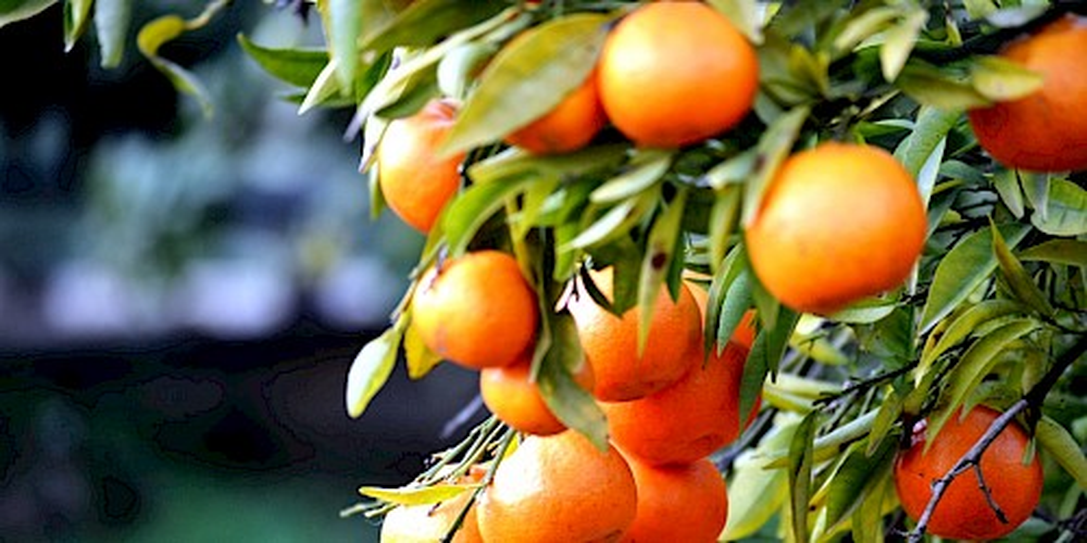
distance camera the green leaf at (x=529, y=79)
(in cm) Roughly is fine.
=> approximately 91 centimeters
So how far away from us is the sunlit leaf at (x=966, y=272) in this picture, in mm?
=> approximately 1188 millimeters
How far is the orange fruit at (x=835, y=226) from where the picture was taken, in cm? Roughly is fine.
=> approximately 90 centimeters
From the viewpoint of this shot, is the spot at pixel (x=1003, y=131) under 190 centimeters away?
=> yes
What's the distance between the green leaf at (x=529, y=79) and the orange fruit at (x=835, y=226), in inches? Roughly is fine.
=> approximately 5 inches
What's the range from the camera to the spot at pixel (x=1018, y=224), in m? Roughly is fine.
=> approximately 1.24 meters
